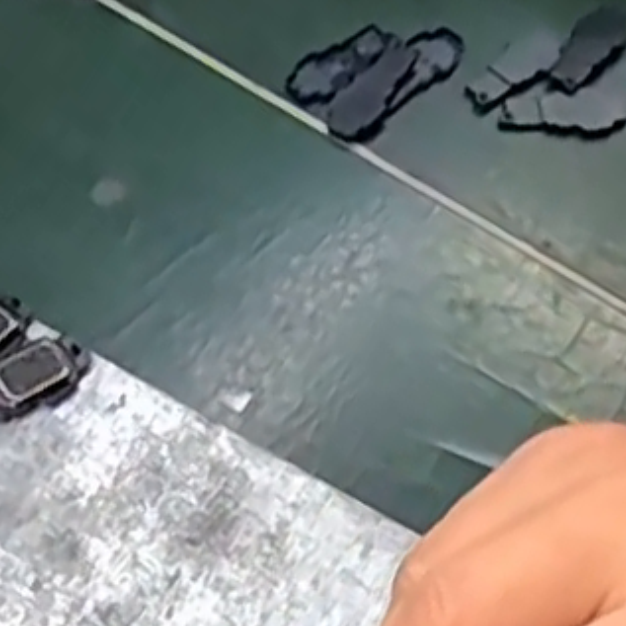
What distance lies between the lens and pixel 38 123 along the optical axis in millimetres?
353

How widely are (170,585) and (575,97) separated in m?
0.203

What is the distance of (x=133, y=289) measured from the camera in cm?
32.6

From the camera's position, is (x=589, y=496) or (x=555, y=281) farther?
(x=555, y=281)

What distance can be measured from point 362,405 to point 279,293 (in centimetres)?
4.2

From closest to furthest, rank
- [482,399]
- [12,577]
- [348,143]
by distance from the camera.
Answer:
[12,577]
[482,399]
[348,143]

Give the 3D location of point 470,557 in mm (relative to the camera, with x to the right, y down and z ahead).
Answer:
(28, 43, 200)

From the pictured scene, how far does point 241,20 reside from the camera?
38.1 cm

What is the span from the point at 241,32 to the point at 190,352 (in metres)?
0.120

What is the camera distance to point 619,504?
19.0cm

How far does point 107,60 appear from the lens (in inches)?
14.55

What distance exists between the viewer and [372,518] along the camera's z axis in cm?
26.1

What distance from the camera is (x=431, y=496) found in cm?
29.6

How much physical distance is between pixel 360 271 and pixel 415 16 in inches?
4.06

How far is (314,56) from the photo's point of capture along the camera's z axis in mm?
369

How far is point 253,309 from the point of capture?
0.322m

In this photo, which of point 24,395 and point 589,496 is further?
point 24,395

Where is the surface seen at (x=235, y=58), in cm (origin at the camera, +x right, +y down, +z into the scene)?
(-2.4, -8.1, 37.1)

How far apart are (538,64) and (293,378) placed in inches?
5.35

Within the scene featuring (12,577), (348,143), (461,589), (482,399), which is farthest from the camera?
(348,143)

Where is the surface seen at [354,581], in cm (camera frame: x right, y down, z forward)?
(0.9, 6.0, 25.4)

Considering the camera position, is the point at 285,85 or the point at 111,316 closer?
the point at 111,316

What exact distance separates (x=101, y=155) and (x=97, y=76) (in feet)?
0.105
